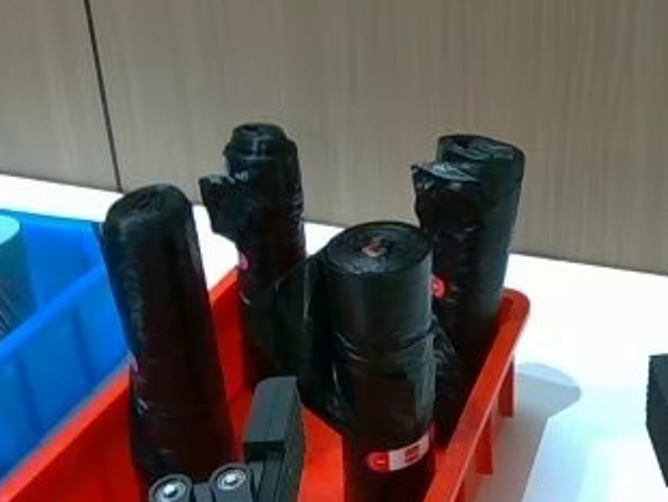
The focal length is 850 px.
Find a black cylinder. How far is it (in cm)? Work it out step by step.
Position in the image: (179, 410)
Opposite edges: (128, 340), (211, 327)
Size in the image = √((211 - 128)² + (340 - 327)²) = 84 px
Physical size ≈ 3.6 cm
Depth = focal length × physical size / size in the image = 850 × 3.6 / 84 = 36.4 cm
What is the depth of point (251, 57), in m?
0.67
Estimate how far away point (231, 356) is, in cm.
48.7
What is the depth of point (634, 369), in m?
0.53
